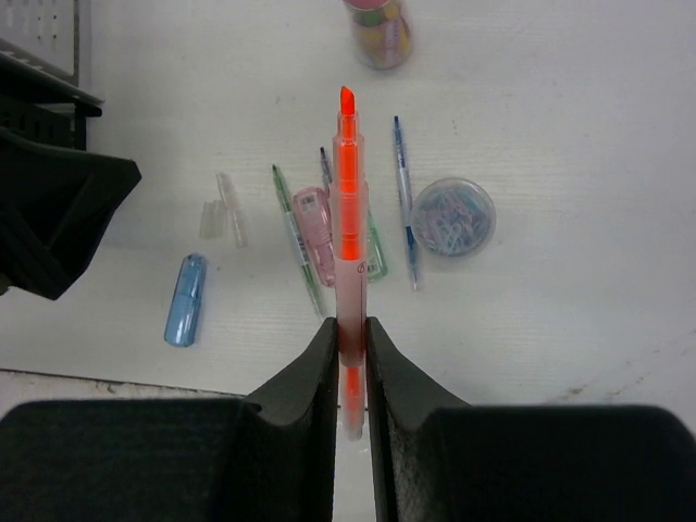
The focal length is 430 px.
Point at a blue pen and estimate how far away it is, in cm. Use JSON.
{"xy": [405, 196], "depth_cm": 35.6}
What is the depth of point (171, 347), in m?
0.40
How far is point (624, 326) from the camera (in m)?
0.33
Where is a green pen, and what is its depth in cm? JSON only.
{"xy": [296, 240], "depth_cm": 37.3}
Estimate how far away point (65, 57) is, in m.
0.38
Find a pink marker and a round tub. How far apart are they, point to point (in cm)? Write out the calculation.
Pink marker: pixel (317, 233), depth: about 36.4 cm
Round tub: pixel (456, 215), depth: about 31.0 cm
Difference across the image: about 10.6 cm
Depth difference = 36.4 - 31.0 = 5.4 cm
Straight-line distance = sqrt(difference across the image^2 + depth difference^2) = sqrt(10.6^2 + 5.4^2) = 11.9 cm
